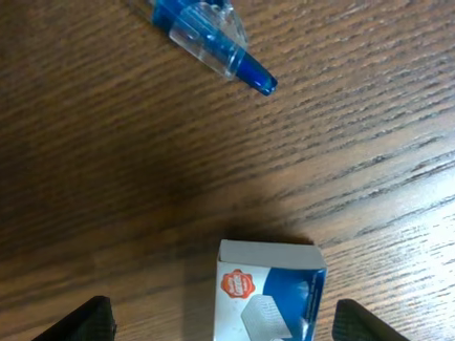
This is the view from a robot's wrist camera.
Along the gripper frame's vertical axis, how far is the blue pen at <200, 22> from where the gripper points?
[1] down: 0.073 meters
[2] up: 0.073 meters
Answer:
[2] up: 0.073 meters
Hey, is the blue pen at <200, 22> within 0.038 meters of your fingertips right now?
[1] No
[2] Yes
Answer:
[1] No
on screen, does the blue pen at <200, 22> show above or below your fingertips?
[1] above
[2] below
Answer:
[1] above
